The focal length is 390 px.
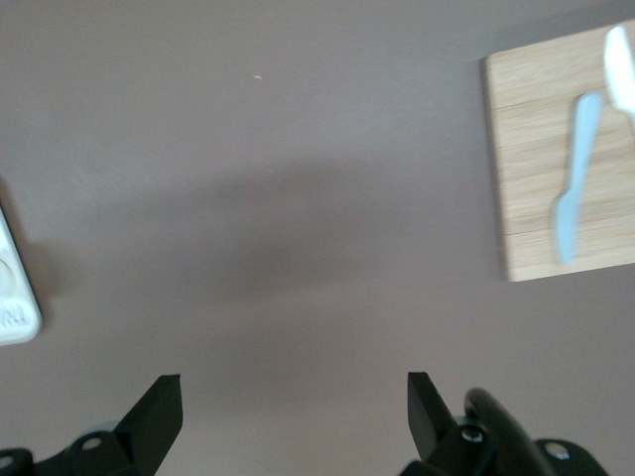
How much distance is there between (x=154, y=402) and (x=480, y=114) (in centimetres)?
38.9

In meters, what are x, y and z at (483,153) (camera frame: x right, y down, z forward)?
(0.171, -0.090, 0.400)

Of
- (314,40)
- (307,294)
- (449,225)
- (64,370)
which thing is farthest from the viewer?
(64,370)

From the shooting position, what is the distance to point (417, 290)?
0.44 m

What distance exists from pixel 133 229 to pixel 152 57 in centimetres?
19.2

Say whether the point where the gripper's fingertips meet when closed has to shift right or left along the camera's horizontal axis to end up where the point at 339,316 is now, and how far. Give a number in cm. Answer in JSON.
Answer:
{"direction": "right", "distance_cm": 3.4}

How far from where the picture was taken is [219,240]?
0.44 m

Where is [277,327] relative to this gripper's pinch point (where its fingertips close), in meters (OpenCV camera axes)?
(-0.041, 0.047, 0.301)

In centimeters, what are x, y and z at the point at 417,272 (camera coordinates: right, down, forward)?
(11.0, 3.7, 43.5)

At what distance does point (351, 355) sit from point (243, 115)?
0.997 ft

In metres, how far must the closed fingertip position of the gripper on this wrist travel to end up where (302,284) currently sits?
0.28

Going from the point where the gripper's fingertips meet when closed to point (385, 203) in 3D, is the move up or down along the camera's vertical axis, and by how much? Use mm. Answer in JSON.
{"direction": "up", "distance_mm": 99}

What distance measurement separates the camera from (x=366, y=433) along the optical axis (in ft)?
1.61

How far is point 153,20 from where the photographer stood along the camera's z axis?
0.39 metres

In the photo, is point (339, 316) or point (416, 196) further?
point (339, 316)

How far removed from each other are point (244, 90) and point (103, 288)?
0.29 metres

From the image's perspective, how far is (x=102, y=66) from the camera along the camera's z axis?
1.339 feet

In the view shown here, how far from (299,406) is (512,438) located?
0.43m

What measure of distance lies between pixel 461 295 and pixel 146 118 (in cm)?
40.4

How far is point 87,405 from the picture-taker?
1.683ft

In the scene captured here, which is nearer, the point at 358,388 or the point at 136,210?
the point at 136,210

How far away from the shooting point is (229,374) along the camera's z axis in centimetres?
48.5

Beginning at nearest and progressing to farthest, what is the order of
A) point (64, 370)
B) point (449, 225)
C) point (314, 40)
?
1. point (314, 40)
2. point (449, 225)
3. point (64, 370)

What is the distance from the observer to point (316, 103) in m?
0.40

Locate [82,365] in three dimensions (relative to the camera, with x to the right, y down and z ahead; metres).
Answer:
(-0.311, 0.165, 0.498)

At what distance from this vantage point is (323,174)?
0.42m

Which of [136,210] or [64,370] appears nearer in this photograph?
[136,210]
